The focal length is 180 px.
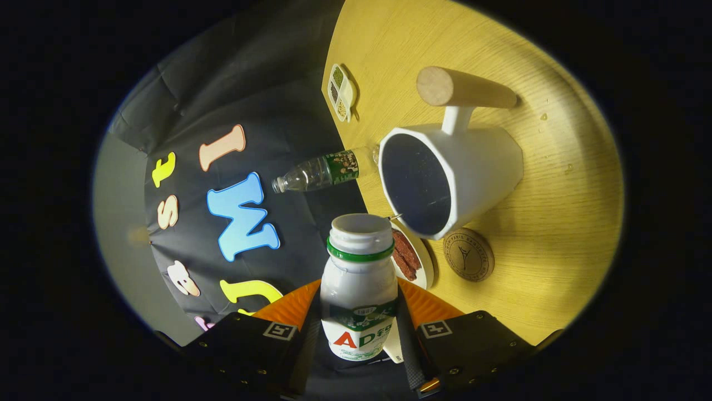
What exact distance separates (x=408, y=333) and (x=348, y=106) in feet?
1.704

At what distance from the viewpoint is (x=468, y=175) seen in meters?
0.084

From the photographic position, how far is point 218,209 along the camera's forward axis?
24.50 inches

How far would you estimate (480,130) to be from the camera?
10.0 centimetres

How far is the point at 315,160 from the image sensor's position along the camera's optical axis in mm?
333

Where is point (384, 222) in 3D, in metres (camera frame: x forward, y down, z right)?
(0.113, 0.011, 0.015)

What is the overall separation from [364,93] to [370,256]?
0.411m

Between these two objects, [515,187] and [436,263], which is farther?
[436,263]

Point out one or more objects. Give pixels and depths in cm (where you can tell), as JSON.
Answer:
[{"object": "white cup", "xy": [461, 167], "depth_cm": 8.3}, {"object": "clear plastic water bottle", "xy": [323, 171]}, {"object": "wooden handle", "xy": [464, 89], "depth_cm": 5.2}, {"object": "small white plate", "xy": [422, 261], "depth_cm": 29.1}, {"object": "wooden table", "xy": [557, 223]}, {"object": "small white juice bottle", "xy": [359, 295], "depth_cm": 9.8}]

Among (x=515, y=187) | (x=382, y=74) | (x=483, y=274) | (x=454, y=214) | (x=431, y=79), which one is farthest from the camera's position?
(x=382, y=74)

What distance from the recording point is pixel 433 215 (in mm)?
126

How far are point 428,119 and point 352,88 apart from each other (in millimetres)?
276

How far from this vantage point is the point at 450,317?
7.5cm

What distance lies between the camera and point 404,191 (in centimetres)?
15.0

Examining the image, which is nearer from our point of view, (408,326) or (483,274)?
(408,326)

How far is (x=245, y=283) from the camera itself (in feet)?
1.930

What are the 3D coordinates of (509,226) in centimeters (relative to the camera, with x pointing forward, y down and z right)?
(14.5, 2.3, 15.6)

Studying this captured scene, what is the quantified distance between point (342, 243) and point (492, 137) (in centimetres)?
13.6
